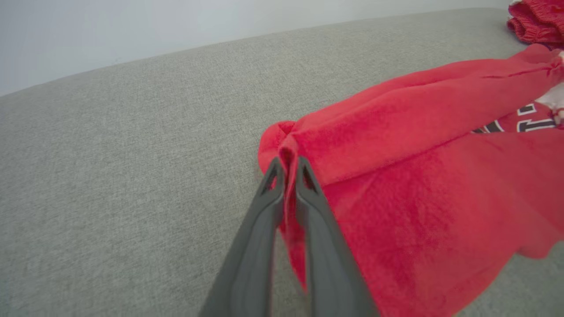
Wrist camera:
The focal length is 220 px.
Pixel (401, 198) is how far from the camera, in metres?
0.123 m

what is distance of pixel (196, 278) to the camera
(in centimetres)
10.5 cm

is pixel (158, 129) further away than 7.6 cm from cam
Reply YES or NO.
YES

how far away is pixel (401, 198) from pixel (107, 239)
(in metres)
0.165 m

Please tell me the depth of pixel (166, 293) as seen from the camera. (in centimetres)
10.1 cm

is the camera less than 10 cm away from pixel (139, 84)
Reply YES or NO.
NO

